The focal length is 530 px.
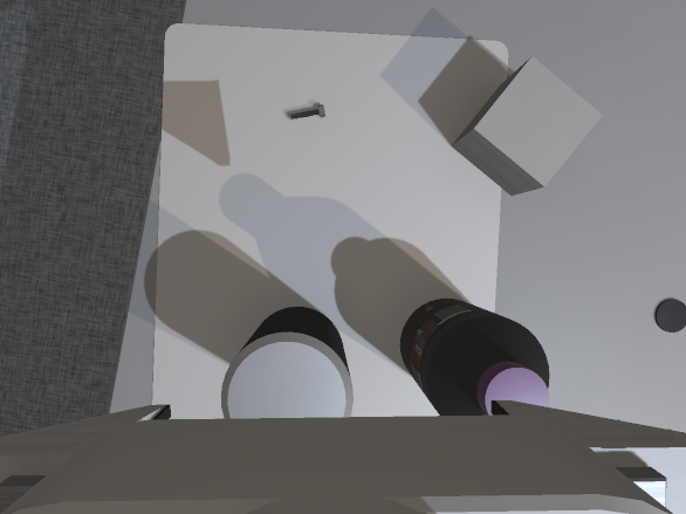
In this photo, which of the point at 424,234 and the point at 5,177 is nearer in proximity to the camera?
the point at 424,234

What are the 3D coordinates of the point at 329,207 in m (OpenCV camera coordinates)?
(-0.010, -0.035, 0.379)

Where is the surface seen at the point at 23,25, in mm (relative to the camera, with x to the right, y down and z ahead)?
(-724, -526, 1191)

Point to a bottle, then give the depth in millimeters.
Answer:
[472,358], 269 millimeters

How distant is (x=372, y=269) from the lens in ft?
1.250

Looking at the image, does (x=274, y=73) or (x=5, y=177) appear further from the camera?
(x=5, y=177)

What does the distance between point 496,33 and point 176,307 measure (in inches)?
11.90

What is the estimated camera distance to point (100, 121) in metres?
1.202

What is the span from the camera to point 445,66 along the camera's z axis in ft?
1.248

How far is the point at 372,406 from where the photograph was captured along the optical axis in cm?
38.3

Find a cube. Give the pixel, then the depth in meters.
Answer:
[527,129], 0.326 meters

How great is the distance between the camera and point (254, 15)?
375 mm

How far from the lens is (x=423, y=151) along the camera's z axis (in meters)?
0.381

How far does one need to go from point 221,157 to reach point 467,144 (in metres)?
0.171

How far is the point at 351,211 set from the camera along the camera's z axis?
1.245ft

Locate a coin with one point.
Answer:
[672, 315]

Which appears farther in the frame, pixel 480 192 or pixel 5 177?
pixel 5 177

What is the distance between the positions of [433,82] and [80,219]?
1062 mm

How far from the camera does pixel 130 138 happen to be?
3.956 feet

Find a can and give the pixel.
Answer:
(289,370)

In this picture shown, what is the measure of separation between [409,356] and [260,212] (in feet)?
0.474

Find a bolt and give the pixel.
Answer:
(309, 112)
